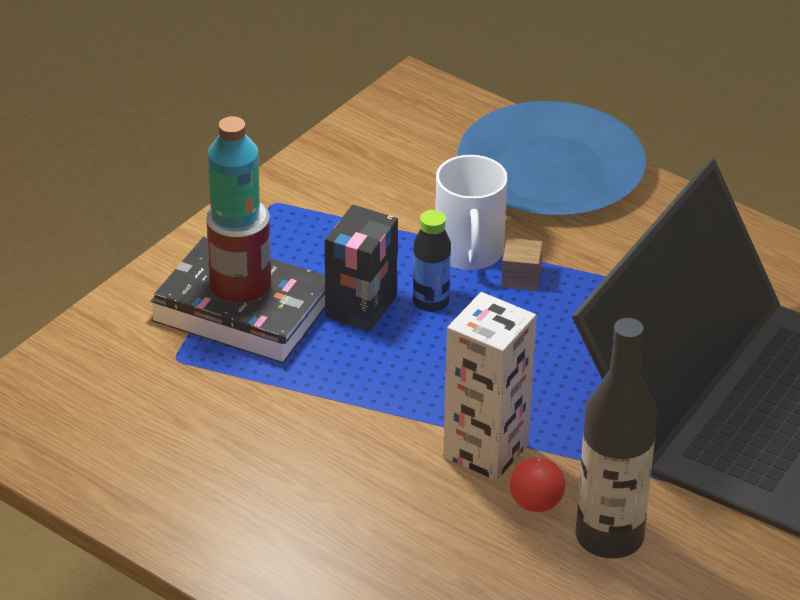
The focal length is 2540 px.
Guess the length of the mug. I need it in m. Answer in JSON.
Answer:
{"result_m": 0.14}
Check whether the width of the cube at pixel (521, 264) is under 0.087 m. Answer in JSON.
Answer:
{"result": true}
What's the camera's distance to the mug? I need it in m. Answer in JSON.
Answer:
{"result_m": 3.09}
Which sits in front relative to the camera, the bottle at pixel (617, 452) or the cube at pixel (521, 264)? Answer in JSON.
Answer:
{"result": "bottle"}
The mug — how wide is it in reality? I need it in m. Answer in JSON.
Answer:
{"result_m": 0.08}
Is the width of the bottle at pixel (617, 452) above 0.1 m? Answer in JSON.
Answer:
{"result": false}
